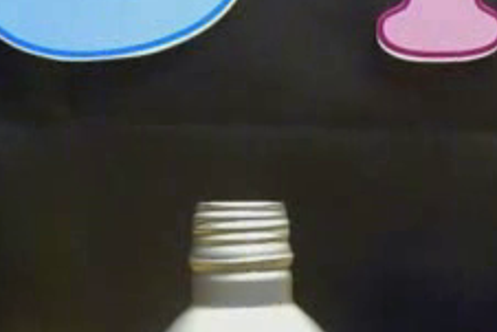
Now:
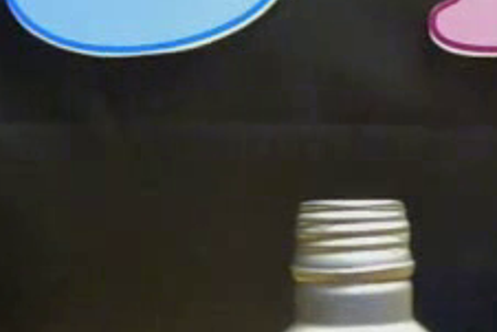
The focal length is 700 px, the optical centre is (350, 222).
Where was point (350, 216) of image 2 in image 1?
[238, 215]
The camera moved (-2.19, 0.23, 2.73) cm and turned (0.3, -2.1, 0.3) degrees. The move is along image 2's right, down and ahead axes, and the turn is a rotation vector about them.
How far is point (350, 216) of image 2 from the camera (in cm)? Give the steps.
Same point in image 1: (238, 215)
Lens distortion: small
With the camera's turn undone = (238, 215) rotated by (-0.3, 2.1, -0.3) degrees = (264, 219)
Parallax in x = 264 - 350 = -86 px
Pixels from centre = 264 - 350 = -86 px
Depth = (focal length · move right - pixels from centre · move ahead) / parallax = (700 · (-2.19) - (-86) · 2.73) / (-86) = (-1533 - (-234.78)) / (-86) = -1298.22 / (-86) = 15.1 cm
